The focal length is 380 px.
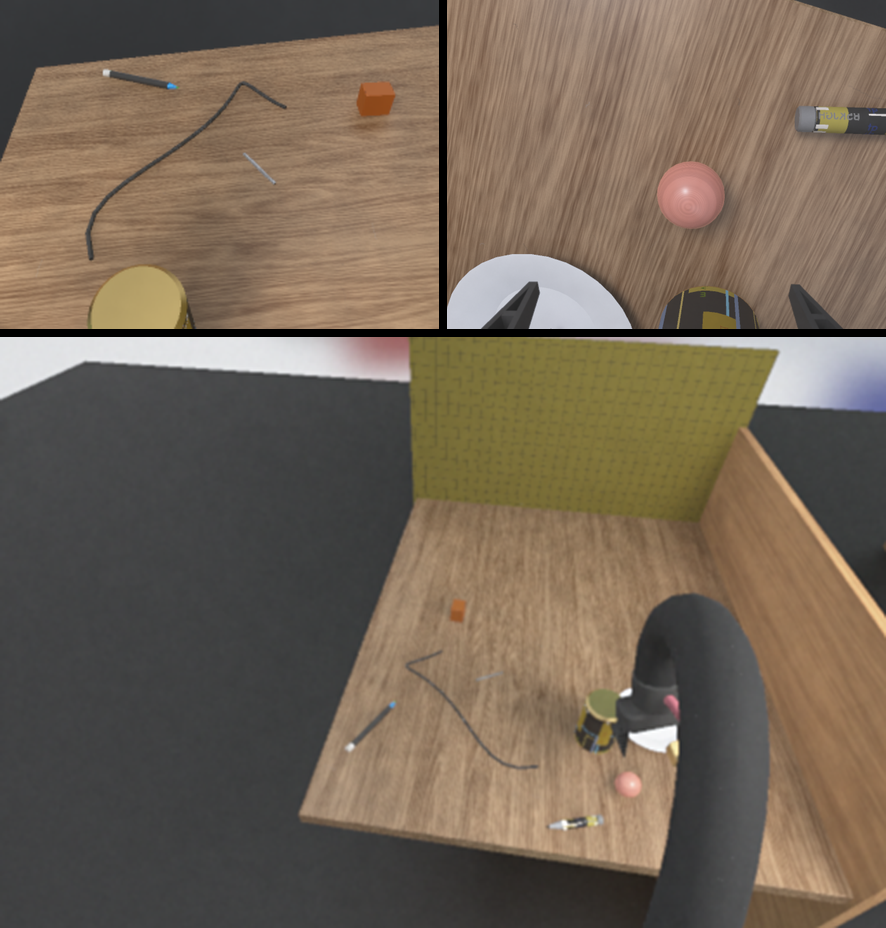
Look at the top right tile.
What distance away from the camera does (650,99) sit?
25.1 cm

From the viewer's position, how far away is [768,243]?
0.266 m

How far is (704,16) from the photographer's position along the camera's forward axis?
0.233 metres

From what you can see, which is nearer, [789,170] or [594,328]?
[789,170]

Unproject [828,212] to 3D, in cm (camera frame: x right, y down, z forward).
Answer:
(10.8, 3.2, 25.5)

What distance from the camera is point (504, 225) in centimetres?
29.0

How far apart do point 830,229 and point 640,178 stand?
0.134 m

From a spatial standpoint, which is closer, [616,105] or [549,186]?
[616,105]

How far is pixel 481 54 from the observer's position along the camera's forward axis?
25.8 centimetres

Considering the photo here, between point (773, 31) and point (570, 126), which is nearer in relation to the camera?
point (773, 31)

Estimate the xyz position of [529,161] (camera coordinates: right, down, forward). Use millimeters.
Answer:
(-100, -2, 274)

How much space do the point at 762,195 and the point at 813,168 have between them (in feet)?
0.122

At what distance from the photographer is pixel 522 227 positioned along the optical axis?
28.9cm

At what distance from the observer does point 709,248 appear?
273mm

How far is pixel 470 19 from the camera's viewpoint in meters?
0.253

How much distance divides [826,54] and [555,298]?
0.260m

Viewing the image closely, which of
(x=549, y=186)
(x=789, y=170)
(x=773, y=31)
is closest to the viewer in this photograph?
(x=773, y=31)

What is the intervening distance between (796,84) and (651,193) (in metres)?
0.120

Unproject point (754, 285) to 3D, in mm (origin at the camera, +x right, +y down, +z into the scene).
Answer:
(63, 88, 276)

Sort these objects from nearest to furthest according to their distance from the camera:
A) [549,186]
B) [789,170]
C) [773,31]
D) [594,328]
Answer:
[773,31], [789,170], [549,186], [594,328]

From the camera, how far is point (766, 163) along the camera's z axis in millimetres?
252

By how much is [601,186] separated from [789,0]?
17.2 centimetres

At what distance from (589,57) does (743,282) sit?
0.629 feet
